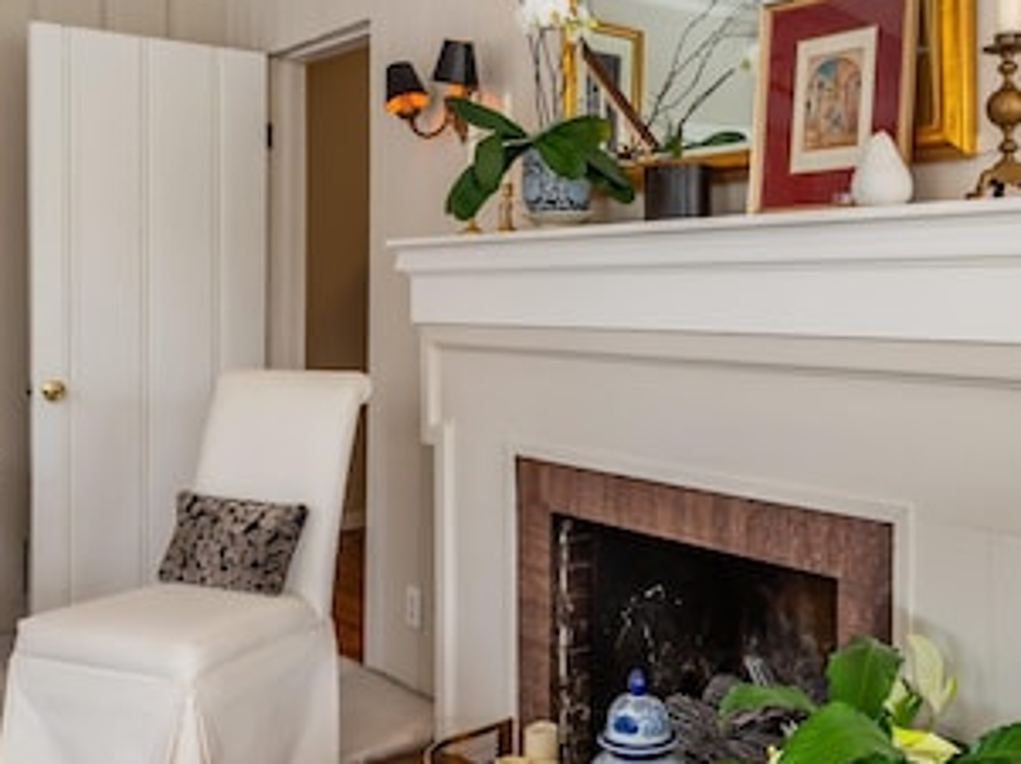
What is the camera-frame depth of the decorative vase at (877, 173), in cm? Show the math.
Opposite edges: (881, 130), (881, 207)
Real size across the line of sight: about 13.0 cm
Apparent size = 207 - 130 = 77 px
Focal length: about 1170 px
Depth = focal length * real size / apparent size = 1170 * 13.0 / 77 = 197.5 cm
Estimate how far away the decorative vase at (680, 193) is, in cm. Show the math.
Opposite edges: (642, 189), (710, 189)
Real size across the line of sight: about 14.0 cm
Apparent size = 710 - 642 = 68 px
Depth = focal length * real size / apparent size = 1170 * 14.0 / 68 = 240.9 cm
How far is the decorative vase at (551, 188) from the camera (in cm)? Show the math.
Opposite edges: (518, 189), (592, 189)
Real size across the line of sight: about 17.3 cm
Apparent size = 592 - 518 = 74 px
Depth = focal length * real size / apparent size = 1170 * 17.3 / 74 = 273.5 cm
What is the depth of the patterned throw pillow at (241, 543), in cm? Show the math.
Opposite edges: (169, 536), (296, 553)
Real size across the line of sight: about 31.2 cm
Apparent size = sqrt((296 - 169)^2 + (553 - 536)^2) = 128 px
Depth = focal length * real size / apparent size = 1170 * 31.2 / 128 = 285.2 cm
